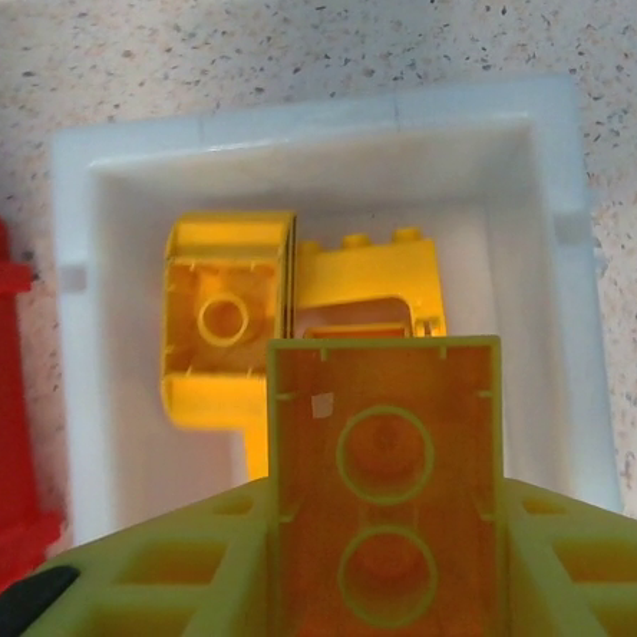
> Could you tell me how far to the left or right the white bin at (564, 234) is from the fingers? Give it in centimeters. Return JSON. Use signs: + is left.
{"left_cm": -3.8}
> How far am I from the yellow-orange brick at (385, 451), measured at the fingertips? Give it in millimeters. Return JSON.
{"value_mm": 17}
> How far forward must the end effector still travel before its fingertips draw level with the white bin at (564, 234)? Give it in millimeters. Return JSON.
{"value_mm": 47}
